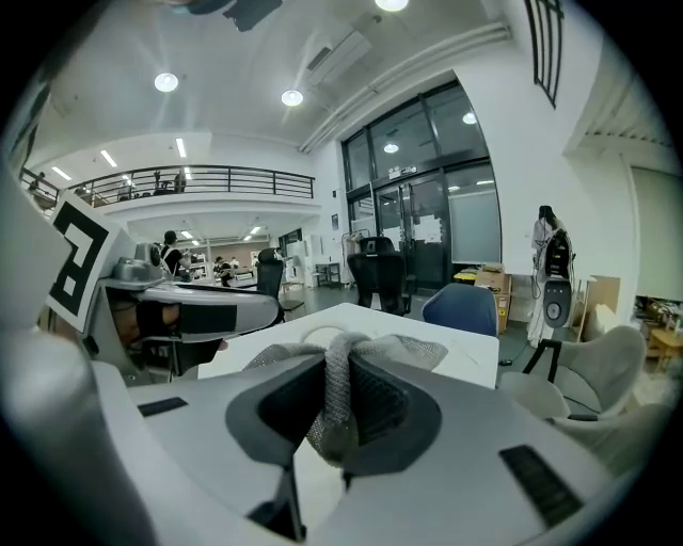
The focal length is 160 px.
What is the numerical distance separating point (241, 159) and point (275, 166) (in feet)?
3.234

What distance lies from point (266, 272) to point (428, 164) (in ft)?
10.996

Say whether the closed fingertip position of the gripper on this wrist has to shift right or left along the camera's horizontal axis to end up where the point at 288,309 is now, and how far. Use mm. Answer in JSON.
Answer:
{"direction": "left", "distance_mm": 541}

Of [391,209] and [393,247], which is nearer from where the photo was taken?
[393,247]

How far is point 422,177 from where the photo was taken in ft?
8.768

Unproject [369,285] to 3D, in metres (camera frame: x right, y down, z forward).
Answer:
(0.283, 0.081, 1.413)

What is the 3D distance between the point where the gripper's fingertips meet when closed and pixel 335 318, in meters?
0.589

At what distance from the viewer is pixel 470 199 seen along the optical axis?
2134mm

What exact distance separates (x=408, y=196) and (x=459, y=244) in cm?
141.6

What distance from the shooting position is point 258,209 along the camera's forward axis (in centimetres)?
370.3

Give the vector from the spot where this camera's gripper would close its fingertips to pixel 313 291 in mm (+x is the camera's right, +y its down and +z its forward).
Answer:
(-664, 367, 4215)

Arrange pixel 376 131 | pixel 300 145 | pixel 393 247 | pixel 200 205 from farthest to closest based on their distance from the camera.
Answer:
pixel 300 145
pixel 376 131
pixel 200 205
pixel 393 247

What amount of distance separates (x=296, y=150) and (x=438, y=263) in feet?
17.095

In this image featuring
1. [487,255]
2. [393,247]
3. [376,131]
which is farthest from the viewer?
[376,131]

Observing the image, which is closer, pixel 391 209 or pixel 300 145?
pixel 391 209

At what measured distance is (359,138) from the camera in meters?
3.591

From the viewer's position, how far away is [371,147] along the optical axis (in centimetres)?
337.7

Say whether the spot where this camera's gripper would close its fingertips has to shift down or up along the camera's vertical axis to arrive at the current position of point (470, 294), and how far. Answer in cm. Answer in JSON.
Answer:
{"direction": "down", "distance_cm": 4.6}

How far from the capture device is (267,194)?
3.717 m

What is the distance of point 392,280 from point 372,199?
2.948 metres

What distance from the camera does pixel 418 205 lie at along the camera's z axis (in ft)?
9.416

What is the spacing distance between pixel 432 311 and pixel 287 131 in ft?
19.105

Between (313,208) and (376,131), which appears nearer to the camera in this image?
(376,131)

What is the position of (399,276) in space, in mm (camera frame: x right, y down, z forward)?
(516, 4, 1293)

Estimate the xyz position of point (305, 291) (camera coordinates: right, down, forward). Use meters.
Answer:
(-0.889, 0.427, 4.379)

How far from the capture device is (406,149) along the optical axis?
2.792m

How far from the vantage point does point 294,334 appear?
56.3 centimetres
